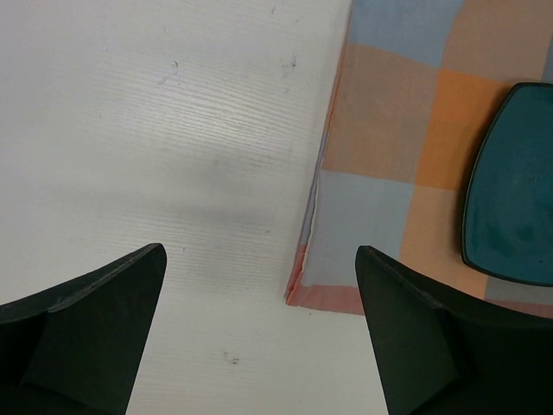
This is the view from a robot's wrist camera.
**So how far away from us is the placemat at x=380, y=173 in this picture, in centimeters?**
Its depth is about 30.6 cm.

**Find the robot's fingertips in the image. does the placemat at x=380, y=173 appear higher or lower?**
The placemat at x=380, y=173 is higher in the image.

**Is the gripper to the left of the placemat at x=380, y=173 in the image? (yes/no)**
Yes.

